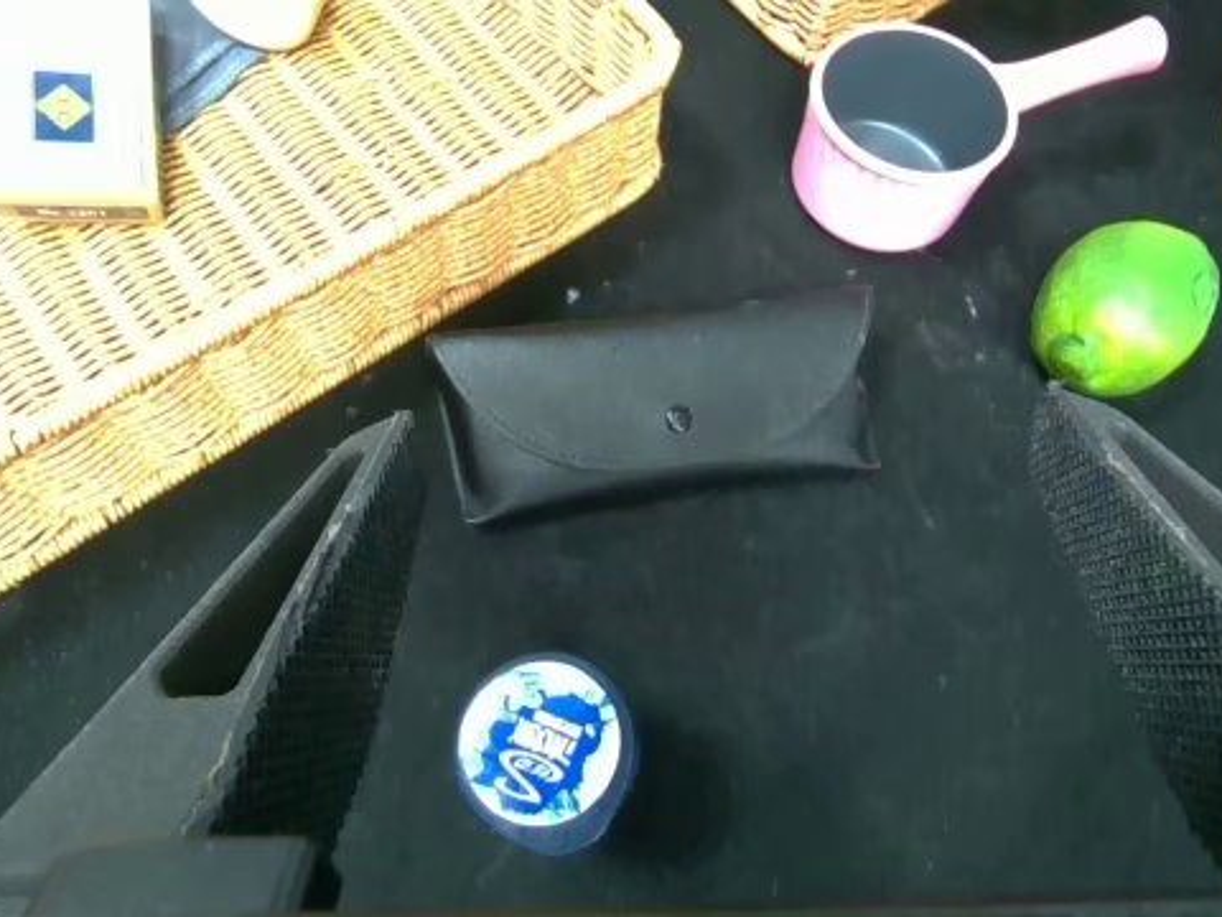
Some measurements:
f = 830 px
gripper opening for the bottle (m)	0.047
